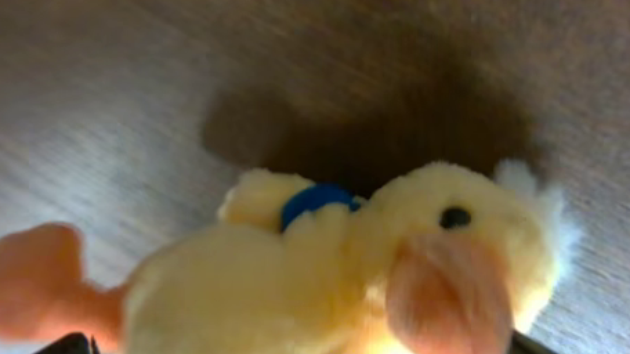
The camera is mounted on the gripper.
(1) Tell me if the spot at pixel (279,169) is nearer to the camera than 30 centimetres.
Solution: yes
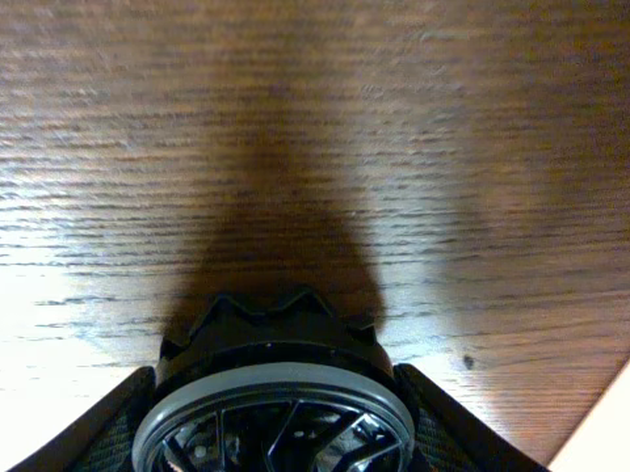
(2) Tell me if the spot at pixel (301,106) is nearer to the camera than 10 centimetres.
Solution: yes
